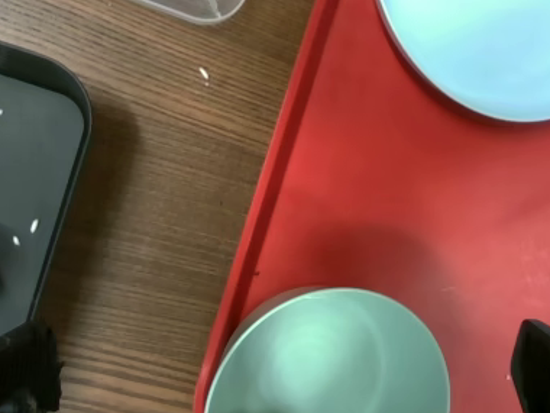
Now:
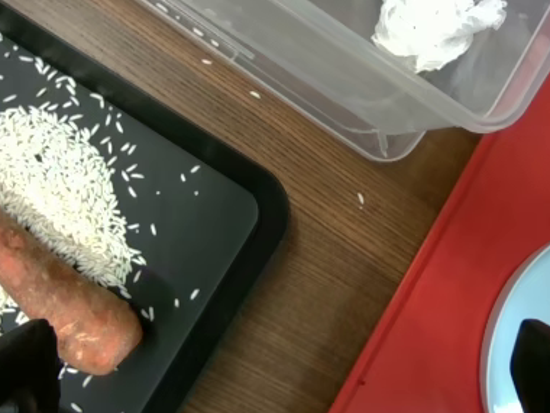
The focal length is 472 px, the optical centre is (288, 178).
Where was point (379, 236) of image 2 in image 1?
[237, 112]
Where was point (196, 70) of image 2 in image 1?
out of view
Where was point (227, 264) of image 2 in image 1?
[64, 184]
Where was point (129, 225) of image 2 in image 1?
out of view
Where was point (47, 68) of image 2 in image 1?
out of view
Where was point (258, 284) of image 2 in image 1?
[108, 198]
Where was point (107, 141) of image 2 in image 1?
out of view
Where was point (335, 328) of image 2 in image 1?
[211, 223]
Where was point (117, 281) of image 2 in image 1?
out of view
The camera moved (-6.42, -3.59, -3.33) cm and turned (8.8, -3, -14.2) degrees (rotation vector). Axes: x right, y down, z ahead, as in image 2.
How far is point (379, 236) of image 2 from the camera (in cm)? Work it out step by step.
Same point in image 1: (237, 112)
Lens distortion: small
With the camera's turn undone = (237, 112) rotated by (-8.8, 3, 14.2) degrees = (271, 177)
Disparity in x = 271 − 379 = -108 px
Pixels from centre = 271 − 288 = -17 px
Depth = (focal length × move right − pixels from centre × move ahead) ÷ disparity = (472 × (-6.42) − (-17) × (-3.33)) ÷ (-108) = (-3030.24 − 56.61) ÷ (-108) = -3086.85 ÷ (-108) = 28.6 cm
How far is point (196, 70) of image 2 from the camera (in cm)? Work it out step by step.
Same point in image 1: out of view, so can't triangulate
Depth ≈ 26.7 cm
